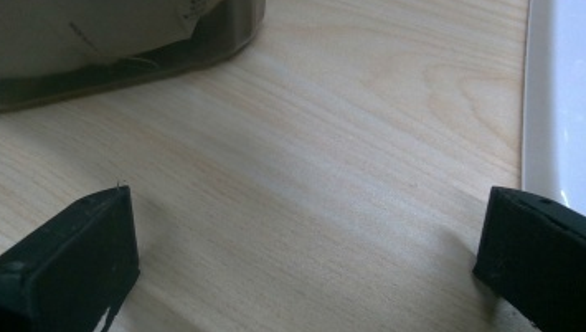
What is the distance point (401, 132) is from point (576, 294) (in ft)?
0.21

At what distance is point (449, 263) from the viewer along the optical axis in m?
0.10

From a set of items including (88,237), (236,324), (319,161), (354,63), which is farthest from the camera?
(354,63)

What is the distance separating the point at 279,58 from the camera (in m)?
0.13

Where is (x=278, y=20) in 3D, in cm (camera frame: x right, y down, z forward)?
(-0.6, -5.7, 14.2)

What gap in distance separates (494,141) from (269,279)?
84mm

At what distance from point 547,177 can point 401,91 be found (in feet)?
0.17

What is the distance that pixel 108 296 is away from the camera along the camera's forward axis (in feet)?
0.22

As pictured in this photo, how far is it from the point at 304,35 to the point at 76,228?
0.355 ft

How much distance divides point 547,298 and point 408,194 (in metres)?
0.04

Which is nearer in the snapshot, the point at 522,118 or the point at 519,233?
the point at 519,233

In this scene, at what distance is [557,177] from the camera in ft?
0.36

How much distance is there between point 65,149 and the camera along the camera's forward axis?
11.1 centimetres

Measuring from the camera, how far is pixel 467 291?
0.10m

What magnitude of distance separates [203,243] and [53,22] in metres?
0.07

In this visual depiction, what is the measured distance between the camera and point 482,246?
0.276 feet

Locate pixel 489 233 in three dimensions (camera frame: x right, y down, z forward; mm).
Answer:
(44, 15, 82)

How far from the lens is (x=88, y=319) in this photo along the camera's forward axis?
0.06 m

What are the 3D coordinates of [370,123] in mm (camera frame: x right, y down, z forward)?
(25, -14, 120)

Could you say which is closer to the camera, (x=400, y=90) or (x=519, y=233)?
(x=519, y=233)

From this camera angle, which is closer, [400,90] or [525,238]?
[525,238]

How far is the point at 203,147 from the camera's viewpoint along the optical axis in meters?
0.11

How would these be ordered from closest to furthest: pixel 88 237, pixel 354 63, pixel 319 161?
pixel 88 237
pixel 319 161
pixel 354 63
